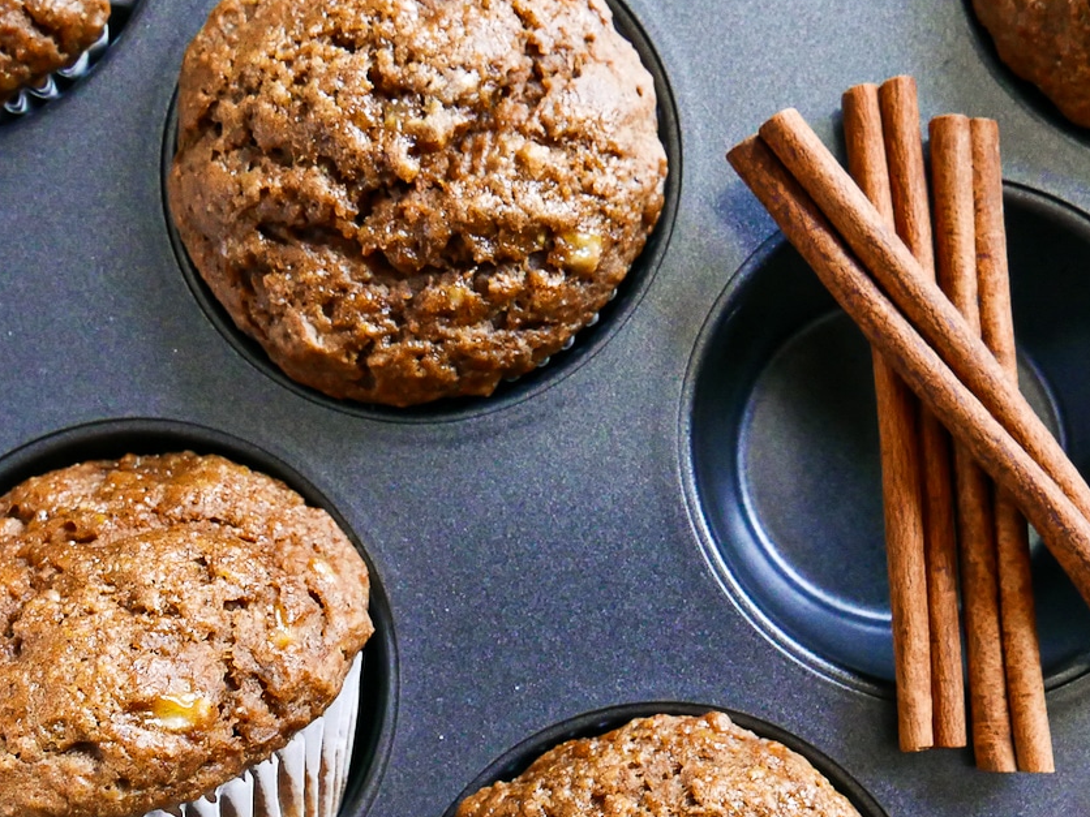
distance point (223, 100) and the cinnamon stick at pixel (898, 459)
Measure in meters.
0.097 meters

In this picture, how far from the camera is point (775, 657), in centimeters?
24.6 centimeters

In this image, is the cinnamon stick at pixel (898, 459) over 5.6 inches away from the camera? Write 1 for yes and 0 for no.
1

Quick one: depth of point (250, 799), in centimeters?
23.0 centimeters

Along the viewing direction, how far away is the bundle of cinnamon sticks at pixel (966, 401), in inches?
9.5 inches

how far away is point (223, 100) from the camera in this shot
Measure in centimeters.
23.7 centimeters

